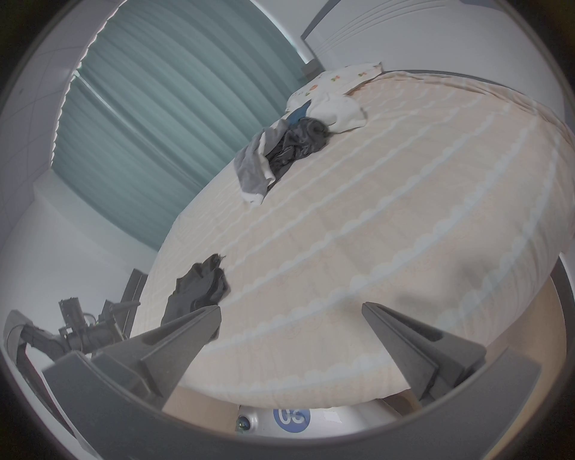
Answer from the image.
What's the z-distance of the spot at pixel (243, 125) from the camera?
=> ~132.5 cm
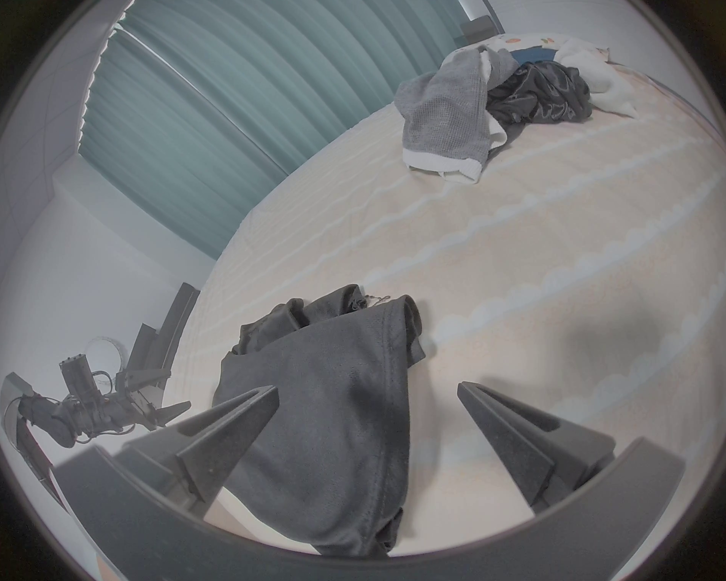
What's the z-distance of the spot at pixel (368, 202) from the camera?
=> ~28.8 cm
